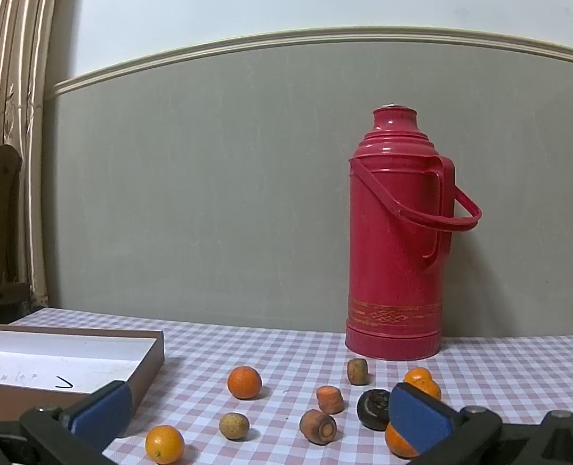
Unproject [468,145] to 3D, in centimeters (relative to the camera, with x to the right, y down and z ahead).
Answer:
(32.7, -16.6, 65.1)

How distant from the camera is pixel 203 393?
430 mm

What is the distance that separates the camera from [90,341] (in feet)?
1.66

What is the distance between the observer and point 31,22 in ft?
2.60

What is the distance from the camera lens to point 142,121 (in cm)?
79.5

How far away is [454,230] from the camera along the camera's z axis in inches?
19.30

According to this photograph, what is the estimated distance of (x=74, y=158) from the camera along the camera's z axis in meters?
0.84

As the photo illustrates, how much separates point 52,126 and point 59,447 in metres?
1.01

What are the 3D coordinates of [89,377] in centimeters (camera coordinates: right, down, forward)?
(-25.5, 18.2, 44.2)

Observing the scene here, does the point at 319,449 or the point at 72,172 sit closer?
the point at 319,449

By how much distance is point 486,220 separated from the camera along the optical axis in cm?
64.7

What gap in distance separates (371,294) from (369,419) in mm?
234

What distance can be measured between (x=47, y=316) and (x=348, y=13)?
35.24 inches

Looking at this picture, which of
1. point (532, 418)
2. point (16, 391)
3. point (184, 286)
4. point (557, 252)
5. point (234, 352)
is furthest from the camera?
point (184, 286)

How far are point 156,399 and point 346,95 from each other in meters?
0.59

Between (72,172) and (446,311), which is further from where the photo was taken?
(72,172)

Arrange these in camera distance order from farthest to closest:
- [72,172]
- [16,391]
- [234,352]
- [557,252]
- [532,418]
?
[72,172], [557,252], [234,352], [532,418], [16,391]

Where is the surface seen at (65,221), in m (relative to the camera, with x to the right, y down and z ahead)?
(-0.529, -0.040, 0.850)

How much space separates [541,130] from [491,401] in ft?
1.69

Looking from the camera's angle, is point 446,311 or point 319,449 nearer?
point 319,449

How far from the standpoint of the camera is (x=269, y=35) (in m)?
0.73

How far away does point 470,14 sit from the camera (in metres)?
0.66

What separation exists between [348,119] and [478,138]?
0.24 metres
